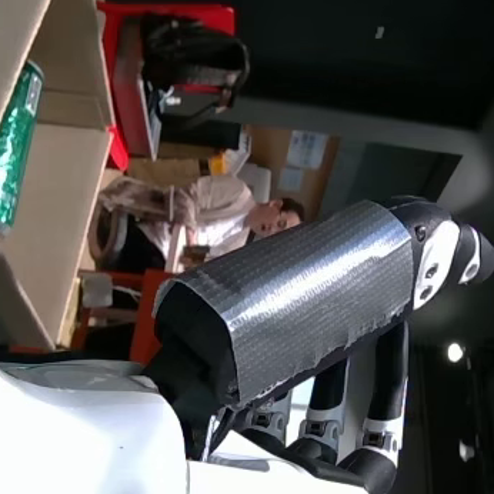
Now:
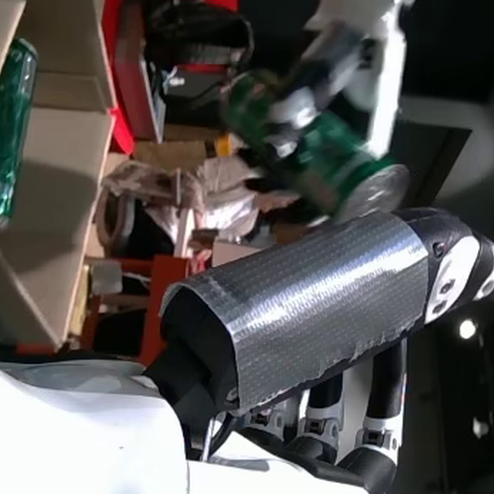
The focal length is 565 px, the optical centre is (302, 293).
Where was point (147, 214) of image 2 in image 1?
[140, 230]
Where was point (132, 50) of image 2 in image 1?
[130, 69]
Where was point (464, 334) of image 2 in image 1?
[452, 358]
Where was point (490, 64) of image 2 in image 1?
[480, 93]
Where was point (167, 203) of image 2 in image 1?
[160, 219]
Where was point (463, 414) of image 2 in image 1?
[449, 438]
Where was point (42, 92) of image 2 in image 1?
[46, 109]
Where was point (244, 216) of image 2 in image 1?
[236, 234]
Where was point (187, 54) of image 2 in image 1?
[184, 75]
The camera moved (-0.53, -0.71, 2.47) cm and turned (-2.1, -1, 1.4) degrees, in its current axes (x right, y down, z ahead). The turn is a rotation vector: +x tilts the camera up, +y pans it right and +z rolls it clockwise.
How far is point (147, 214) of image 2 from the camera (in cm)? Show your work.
Same point in image 1: (140, 230)
Lens distortion: small
With the camera's turn undone = (140, 230) rotated by (2.1, 1, -1.4) degrees = (148, 213)
Disparity in x = 148 - 147 = 1 px, too small to triangulate
Estimated depth ~ 232.7 cm
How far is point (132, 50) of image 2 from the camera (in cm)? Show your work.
Same point in image 1: (130, 69)
Lens distortion: small
With the camera's turn undone = (130, 69) rotated by (2.1, 1, -1.4) degrees = (132, 50)
Disparity in x = 132 - 132 = 0 px, too small to triangulate
Estimated depth ~ 169.0 cm
